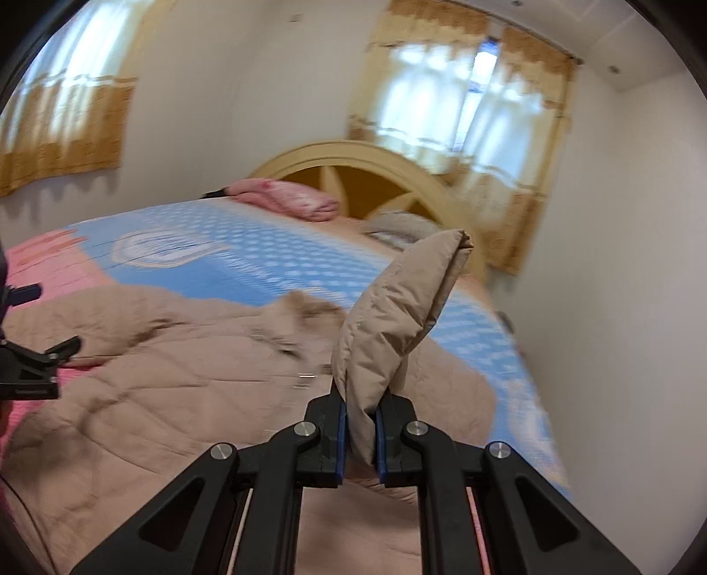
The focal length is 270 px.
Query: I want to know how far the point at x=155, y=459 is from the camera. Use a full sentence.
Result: From where the picture was taken, the point at x=155, y=459 is about 7 inches away.
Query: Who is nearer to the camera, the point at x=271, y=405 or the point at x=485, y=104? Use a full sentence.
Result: Of the point at x=271, y=405 and the point at x=485, y=104, nearest the camera position is the point at x=271, y=405.
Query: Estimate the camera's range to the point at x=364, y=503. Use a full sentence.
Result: Along the camera's viewing axis, the point at x=364, y=503 is 9 inches out.
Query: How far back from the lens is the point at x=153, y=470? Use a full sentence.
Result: From the lens, the point at x=153, y=470 is about 6 inches away.
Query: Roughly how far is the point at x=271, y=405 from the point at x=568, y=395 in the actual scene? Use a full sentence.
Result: The point at x=271, y=405 and the point at x=568, y=395 sit about 66 inches from each other.
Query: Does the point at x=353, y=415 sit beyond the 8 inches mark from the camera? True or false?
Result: false
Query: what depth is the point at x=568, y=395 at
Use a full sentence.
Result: The camera is separated from the point at x=568, y=395 by 47 inches.
